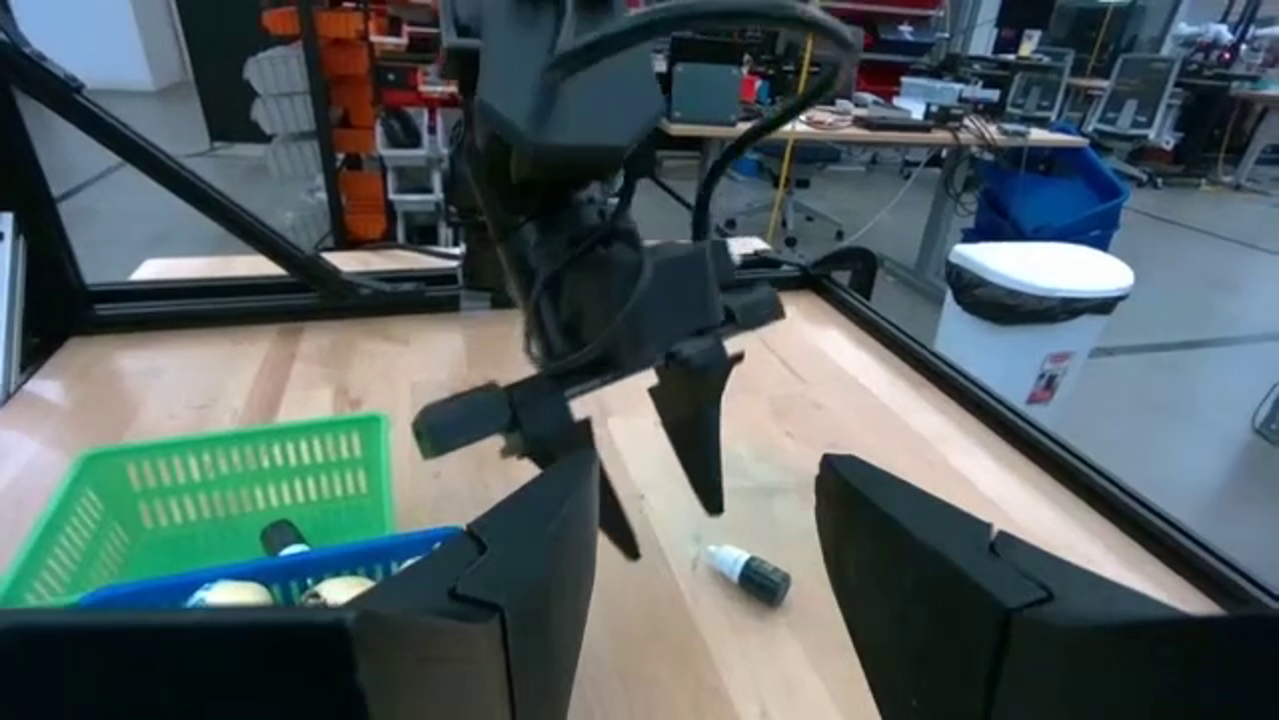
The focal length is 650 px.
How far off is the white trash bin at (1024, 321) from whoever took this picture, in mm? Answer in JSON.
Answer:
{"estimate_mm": 1571}
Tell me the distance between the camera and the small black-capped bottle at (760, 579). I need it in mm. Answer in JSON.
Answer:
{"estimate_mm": 349}
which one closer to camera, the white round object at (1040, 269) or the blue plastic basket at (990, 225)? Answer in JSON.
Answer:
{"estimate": "white round object"}
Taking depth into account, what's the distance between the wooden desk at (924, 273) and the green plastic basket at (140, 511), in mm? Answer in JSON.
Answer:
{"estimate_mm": 3242}
